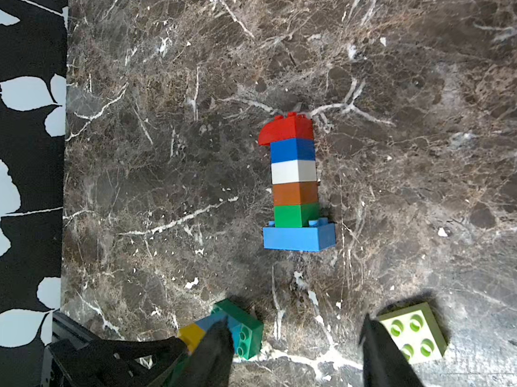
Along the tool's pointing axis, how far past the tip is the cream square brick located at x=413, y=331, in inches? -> Roughly 3.6 in.
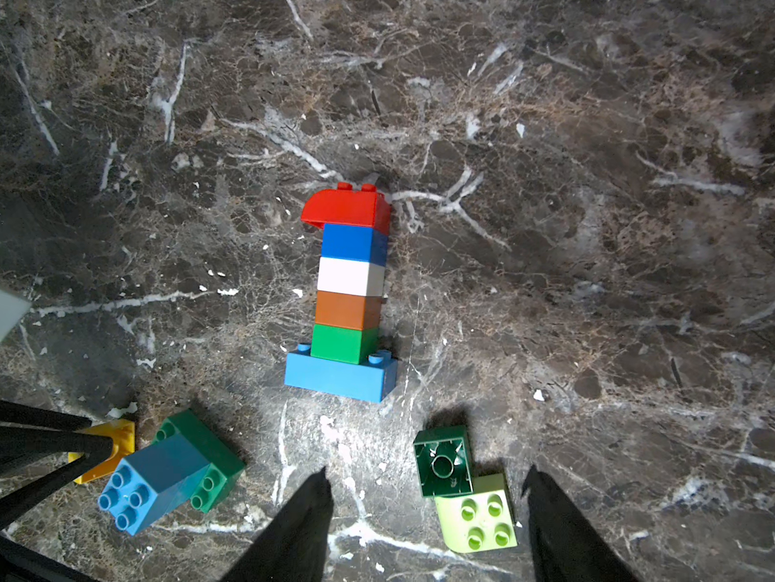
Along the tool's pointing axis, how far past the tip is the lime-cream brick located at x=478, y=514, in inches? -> Roughly 2.3 in.
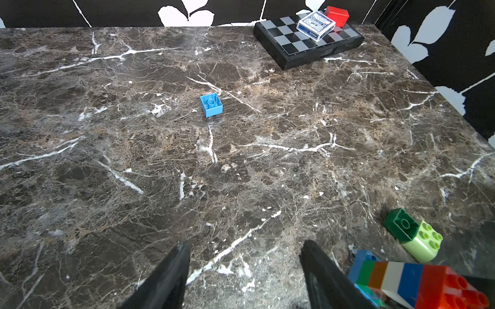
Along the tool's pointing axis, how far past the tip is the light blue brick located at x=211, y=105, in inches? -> Roughly 9.8 in.
